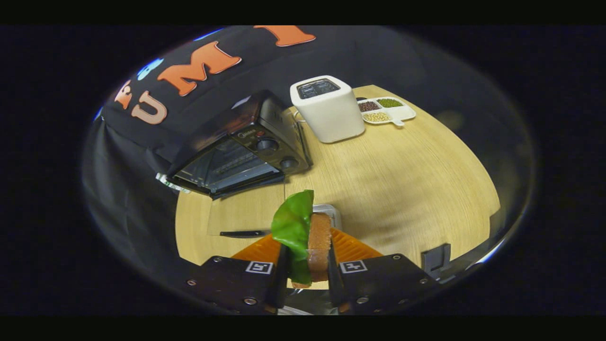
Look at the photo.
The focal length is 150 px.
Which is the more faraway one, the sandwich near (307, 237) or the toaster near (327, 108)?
the toaster
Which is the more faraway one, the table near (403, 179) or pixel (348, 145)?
pixel (348, 145)
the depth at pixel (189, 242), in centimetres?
~41.5 cm
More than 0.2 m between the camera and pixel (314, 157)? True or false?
true
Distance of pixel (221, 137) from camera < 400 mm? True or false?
true
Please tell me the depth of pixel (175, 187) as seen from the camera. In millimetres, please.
~528 mm
